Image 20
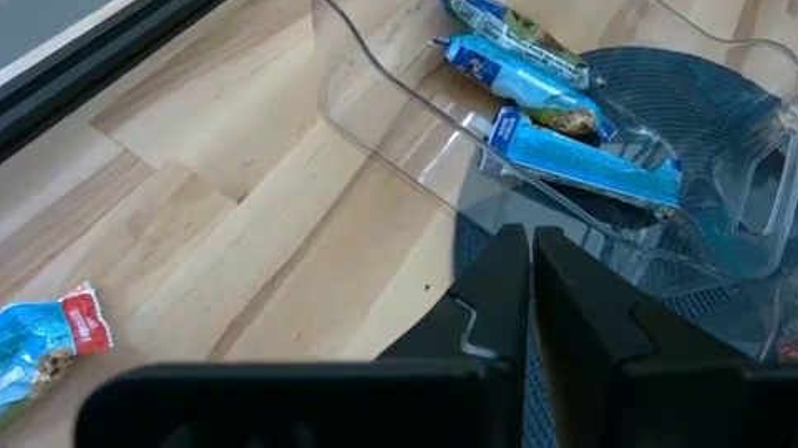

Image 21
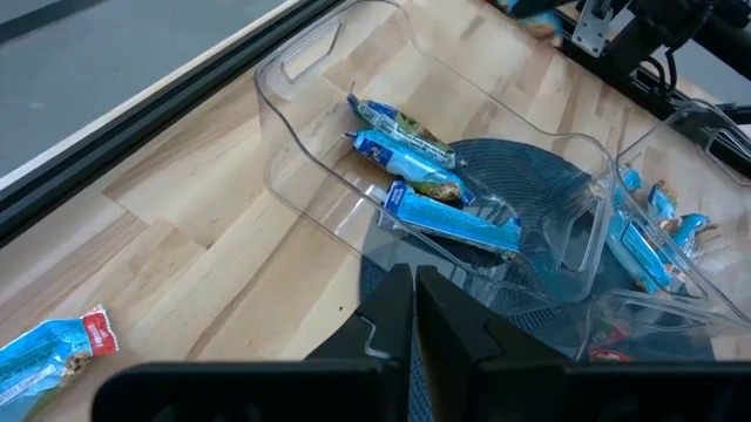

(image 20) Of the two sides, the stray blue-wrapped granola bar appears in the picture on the left.
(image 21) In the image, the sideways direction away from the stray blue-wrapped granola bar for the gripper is right.
